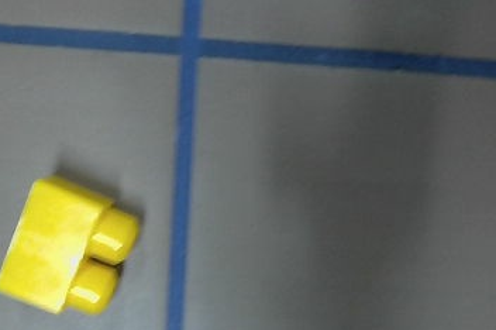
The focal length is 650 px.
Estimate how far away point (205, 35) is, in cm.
35.9
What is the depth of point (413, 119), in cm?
37.4
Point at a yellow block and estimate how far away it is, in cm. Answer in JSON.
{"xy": [71, 243], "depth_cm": 34.4}
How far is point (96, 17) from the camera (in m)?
0.355
